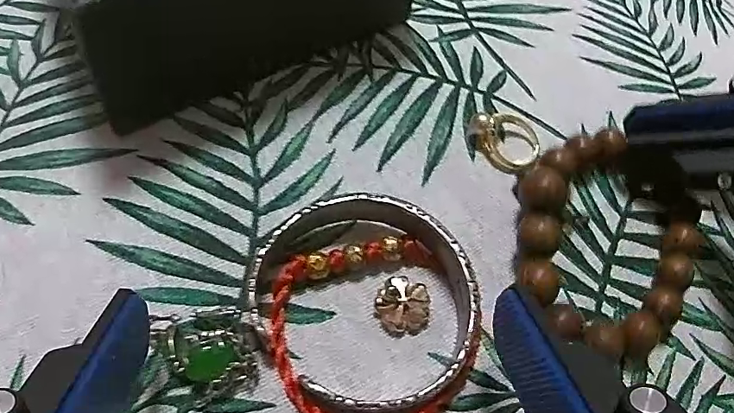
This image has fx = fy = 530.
**Question:** The left gripper takes the black jewelry box at (162, 43) and the right gripper takes the flower charm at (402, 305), both held across their width. Which gripper is closed further, right arm or left arm?
**Answer:** right arm

**Question:** Of the two sideways gaps around the black jewelry box at (162, 43), is the gap to the left border the smaller one?
**Answer:** yes

